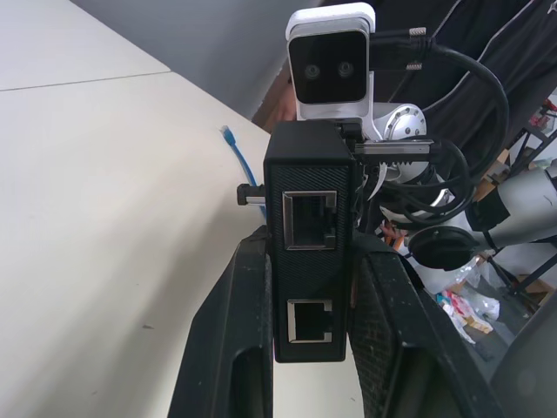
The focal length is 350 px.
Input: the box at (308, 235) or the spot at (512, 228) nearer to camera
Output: The box at (308, 235) is in front.
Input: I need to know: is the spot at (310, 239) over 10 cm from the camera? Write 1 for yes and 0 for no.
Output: 0
